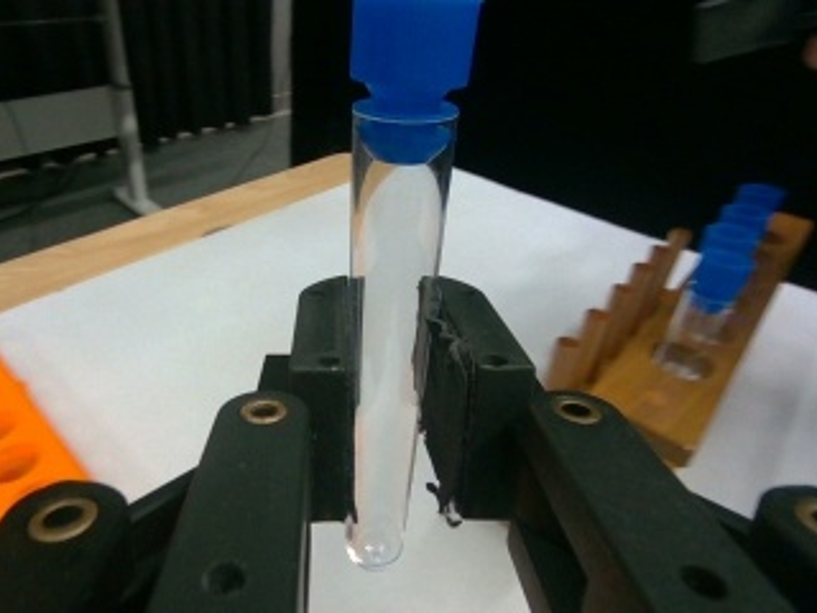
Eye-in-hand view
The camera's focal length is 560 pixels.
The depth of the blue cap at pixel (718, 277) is 19cm.
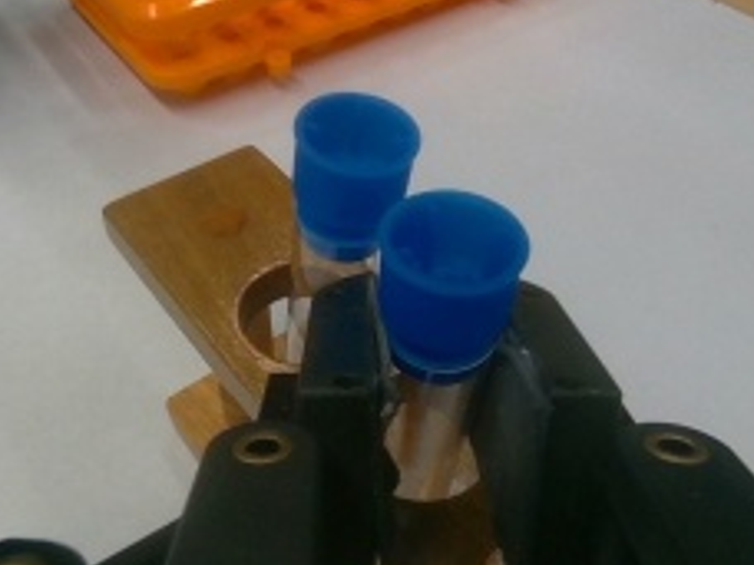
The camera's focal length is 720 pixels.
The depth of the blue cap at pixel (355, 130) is 8cm.
